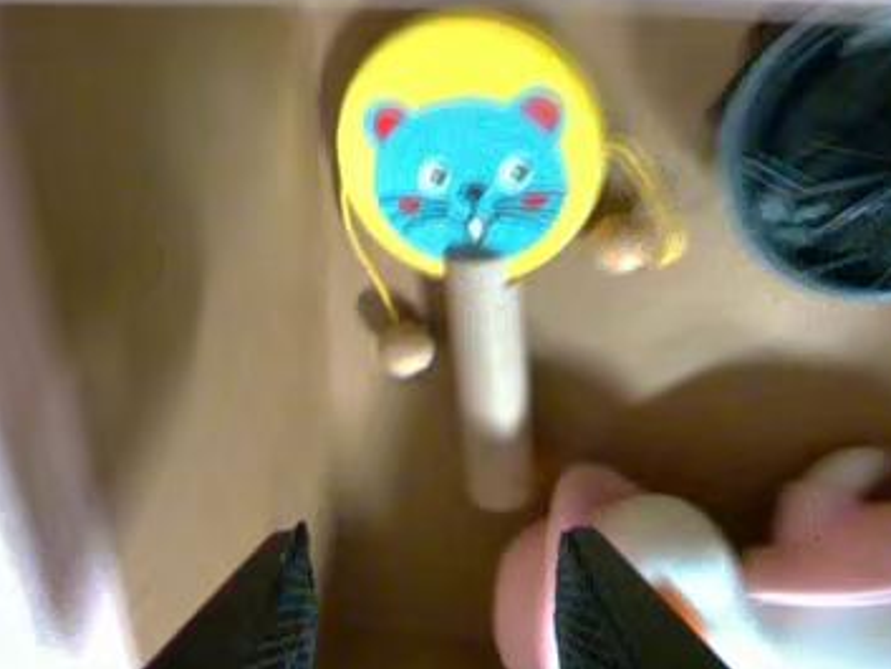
An arrow in the image starts at the pink toy and ends at the yellow disc. Ignoring vertical movement, which way does it point, right or left? -> Left
If I drag the pink toy straight away from the yellow disc, which way does it move in the image, left or right? -> Right
Taking image rows numbered from the top, is the row of the yellow disc minus the row of the pink toy positive or negative? -> Negative
Were the photo printed and hung upside down on a wall, which of the yellow disc or the pink toy would be seen nearer the floor? -> The yellow disc
